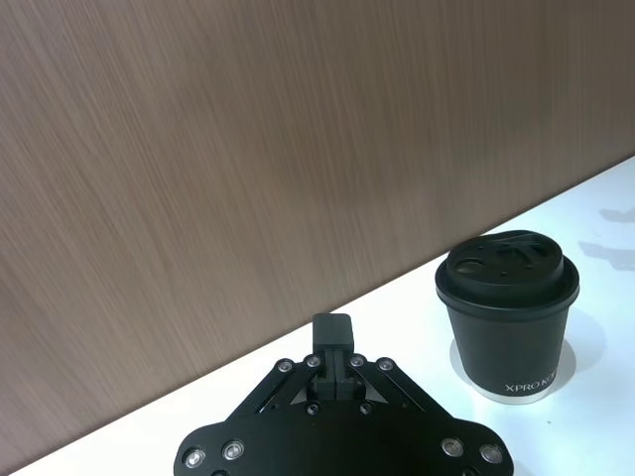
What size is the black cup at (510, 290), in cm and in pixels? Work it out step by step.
Actual size ≈ 12.0 cm
Edge pixels: (491, 235), (546, 393)
Size in the image = √((546 − 491)² + (393 − 235)²) = 167 px
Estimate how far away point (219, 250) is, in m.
0.368
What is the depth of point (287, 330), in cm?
42.6
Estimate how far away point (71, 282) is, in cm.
32.2
